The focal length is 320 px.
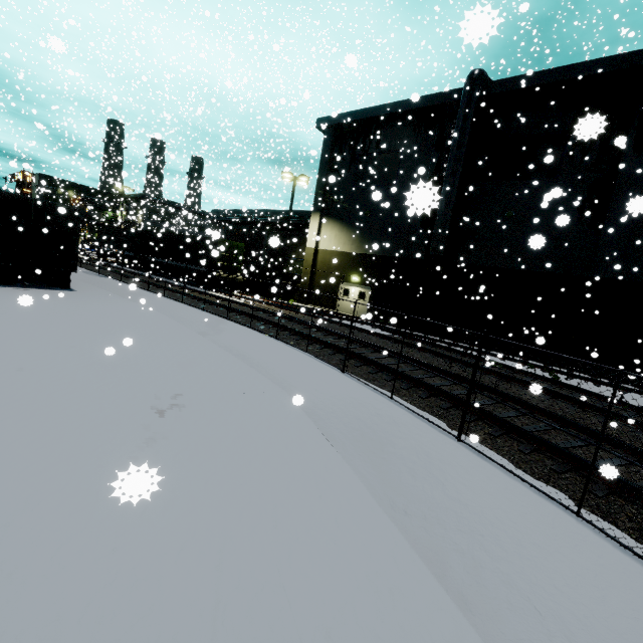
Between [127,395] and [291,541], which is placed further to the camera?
[127,395]

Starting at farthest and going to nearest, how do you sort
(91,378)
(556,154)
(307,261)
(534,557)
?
(307,261)
(556,154)
(91,378)
(534,557)

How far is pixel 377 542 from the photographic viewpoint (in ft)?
10.3

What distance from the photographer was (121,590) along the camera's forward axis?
2.31m

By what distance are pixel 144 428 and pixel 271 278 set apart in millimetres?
27476

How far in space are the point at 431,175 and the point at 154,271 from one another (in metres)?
25.8

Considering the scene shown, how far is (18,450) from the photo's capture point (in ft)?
11.7

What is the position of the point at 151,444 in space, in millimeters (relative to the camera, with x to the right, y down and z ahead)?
(-2168, 1567, 4094)

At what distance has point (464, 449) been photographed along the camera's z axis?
585cm

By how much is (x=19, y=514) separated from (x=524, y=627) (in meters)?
4.51

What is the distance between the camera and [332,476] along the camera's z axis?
13.3ft

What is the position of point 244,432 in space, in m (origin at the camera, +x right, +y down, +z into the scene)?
(-1.15, 1.66, 4.80)

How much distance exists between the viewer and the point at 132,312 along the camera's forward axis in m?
12.0

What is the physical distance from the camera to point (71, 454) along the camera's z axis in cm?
366

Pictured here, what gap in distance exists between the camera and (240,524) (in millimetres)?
3053

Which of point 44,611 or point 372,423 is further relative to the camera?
point 372,423

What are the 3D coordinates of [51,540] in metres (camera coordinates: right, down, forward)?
(-2.18, 1.77, 2.60)

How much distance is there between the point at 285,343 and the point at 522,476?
838 centimetres

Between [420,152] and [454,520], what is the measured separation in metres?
24.4

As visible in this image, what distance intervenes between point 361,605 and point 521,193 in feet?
73.9

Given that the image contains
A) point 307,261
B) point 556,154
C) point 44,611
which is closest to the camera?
point 44,611

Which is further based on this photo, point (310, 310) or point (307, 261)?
point (307, 261)

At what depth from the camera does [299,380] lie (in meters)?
8.16
